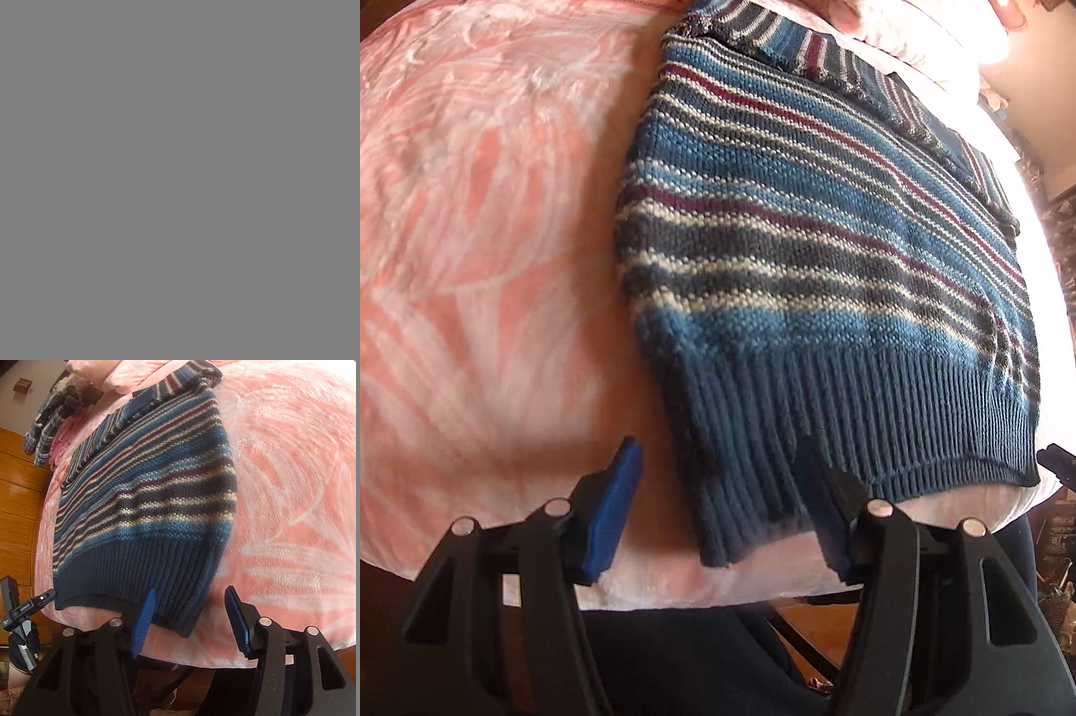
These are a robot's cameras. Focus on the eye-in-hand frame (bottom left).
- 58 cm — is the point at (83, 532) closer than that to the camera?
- Yes.
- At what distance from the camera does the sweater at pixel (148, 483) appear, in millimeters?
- 208 mm.
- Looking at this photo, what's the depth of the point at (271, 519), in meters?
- 0.124 m.
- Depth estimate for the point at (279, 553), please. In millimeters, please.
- 112 mm.
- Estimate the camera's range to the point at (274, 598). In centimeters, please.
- 10.4 cm.
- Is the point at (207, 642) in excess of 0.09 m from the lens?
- Yes.
